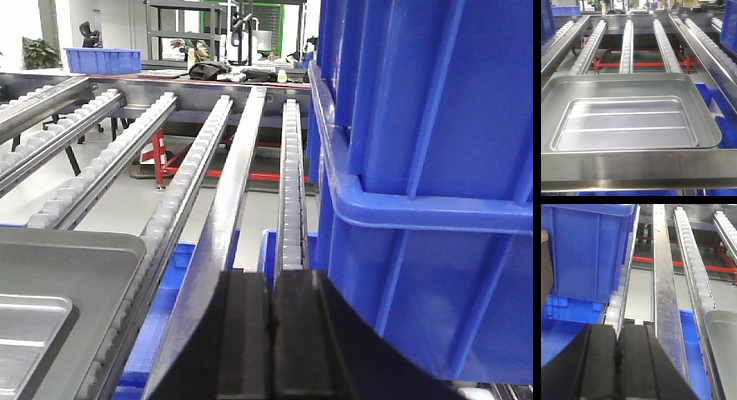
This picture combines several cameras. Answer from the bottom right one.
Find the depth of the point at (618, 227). In camera coordinates, the point at (618, 227) has a depth of 0.36 meters.
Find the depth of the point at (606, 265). In camera coordinates, the point at (606, 265) has a depth of 0.40 meters.
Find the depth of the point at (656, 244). In camera coordinates, the point at (656, 244) has a depth of 0.69 meters.
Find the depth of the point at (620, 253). In camera coordinates, the point at (620, 253) has a depth of 0.41 meters.
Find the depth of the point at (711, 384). In camera coordinates, the point at (711, 384) has a depth of 0.37 meters.
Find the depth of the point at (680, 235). In camera coordinates, the point at (680, 235) has a depth of 0.83 meters.
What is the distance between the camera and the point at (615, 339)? The distance from the camera to the point at (615, 339) is 0.11 meters.
